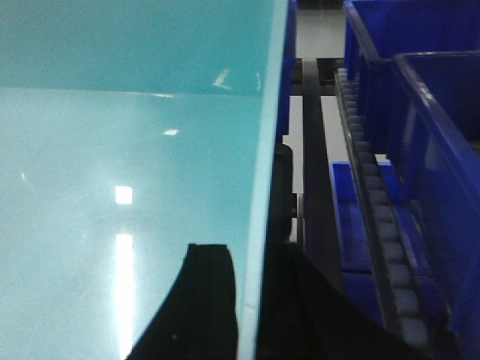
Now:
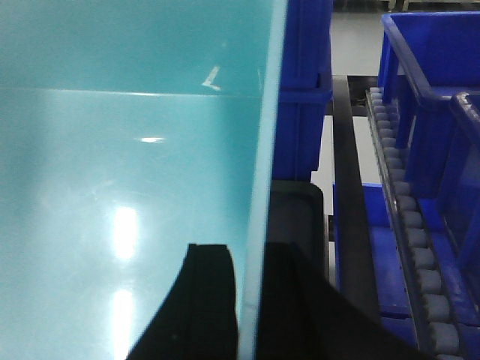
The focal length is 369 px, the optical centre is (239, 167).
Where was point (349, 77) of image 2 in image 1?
[318, 60]
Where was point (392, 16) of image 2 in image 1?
[352, 2]
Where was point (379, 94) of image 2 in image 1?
[345, 74]
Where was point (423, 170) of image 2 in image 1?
[376, 126]
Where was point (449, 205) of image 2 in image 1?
[396, 151]
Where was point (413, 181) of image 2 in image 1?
[370, 140]
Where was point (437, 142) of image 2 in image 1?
[385, 100]
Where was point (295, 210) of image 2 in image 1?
hidden
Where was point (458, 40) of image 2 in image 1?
[412, 22]
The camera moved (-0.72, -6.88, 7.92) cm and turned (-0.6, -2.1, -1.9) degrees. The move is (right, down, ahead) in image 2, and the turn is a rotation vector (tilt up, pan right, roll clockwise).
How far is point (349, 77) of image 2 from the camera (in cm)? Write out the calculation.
Same point in image 1: (318, 60)
Lens distortion: small
With the camera's turn undone = (318, 60) rotated by (0.6, 2.1, 1.9) degrees = (336, 58)
Parallax in y = 58 - 77 = -19 px
Pixels from centre = 58 - 167 = -109 px
Depth = (focal length * move down - pixels from centre * move ahead) / parallax = (369 * (-6.88) - (-109) * 7.92) / (-19) = (-2538.72 - (-863.28)) / (-19) = -1675.44 / (-19) = 88.2 cm
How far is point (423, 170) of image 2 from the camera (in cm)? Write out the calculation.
Same point in image 1: (376, 126)
Lens distortion: small
With the camera's turn undone = (376, 126) rotated by (0.6, 2.1, 1.9) degrees = (393, 126)
Parallax in y = 126 - 170 = -44 px
Pixels from centre = 126 - 167 = -41 px
Depth = (focal length * move down - pixels from centre * move ahead) / parallax = (369 * (-6.88) - (-41) * 7.92) / (-44) = (-2538.72 - (-324.72)) / (-44) = -2214 / (-44) = 50.3 cm
